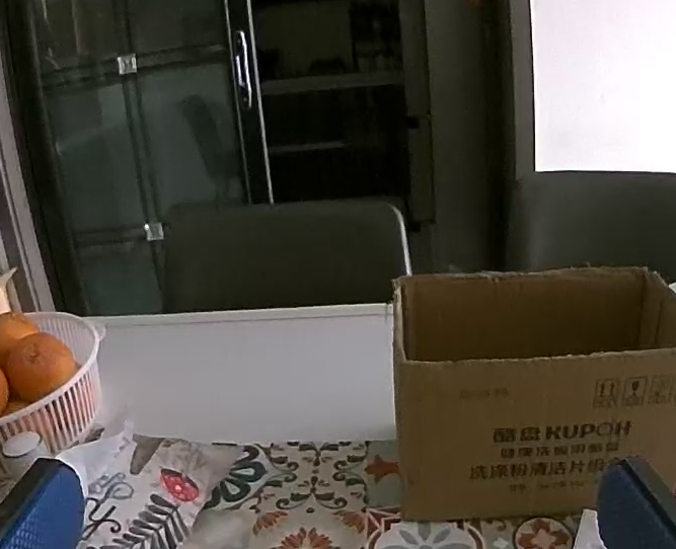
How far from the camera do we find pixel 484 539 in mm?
442

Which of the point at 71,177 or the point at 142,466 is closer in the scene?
the point at 142,466

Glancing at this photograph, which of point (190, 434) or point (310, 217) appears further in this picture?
point (310, 217)

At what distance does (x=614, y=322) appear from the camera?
53.0 cm

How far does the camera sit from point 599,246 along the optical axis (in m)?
0.976

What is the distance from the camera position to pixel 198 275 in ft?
3.018

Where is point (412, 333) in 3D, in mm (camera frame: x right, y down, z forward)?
(67, 53, 556)

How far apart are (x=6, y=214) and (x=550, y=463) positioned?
1.767m

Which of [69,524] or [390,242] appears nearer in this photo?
[69,524]

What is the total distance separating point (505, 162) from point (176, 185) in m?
0.951

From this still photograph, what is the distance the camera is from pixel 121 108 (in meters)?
1.698

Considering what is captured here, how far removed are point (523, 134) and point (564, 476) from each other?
1277 millimetres

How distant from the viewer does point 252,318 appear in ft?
2.752

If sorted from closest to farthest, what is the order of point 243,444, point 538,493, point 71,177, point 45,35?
1. point 538,493
2. point 243,444
3. point 45,35
4. point 71,177

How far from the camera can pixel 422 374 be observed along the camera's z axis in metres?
0.408

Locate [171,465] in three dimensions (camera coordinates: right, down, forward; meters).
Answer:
(-0.134, 0.153, 0.473)

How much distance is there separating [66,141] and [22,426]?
1.438 metres

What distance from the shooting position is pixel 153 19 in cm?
159.2

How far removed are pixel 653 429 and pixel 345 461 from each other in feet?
0.898

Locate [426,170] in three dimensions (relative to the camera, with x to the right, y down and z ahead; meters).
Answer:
(0.268, -0.317, 1.871)

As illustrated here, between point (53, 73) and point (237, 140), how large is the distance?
613 millimetres

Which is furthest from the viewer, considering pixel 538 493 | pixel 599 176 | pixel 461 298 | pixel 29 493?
pixel 599 176

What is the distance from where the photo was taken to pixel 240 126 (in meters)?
1.690
